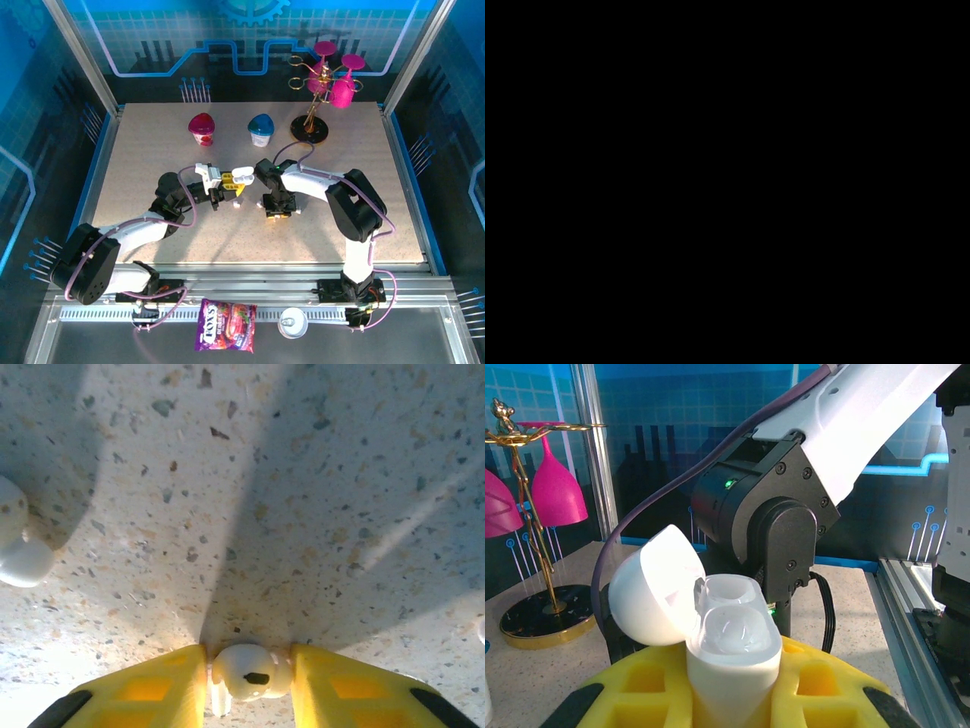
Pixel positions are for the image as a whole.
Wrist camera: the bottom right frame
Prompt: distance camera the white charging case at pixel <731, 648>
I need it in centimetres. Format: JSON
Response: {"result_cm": 6.1}

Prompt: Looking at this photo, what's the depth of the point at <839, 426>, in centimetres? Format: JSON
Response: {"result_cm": 16.1}

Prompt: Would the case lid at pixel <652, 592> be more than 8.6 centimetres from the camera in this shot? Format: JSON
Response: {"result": false}

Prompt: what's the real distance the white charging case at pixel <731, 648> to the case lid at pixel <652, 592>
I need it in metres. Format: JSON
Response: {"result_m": 0.020}

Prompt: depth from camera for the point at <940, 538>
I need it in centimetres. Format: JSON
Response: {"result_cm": 64.3}

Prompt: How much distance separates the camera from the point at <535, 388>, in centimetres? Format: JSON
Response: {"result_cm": 61.1}

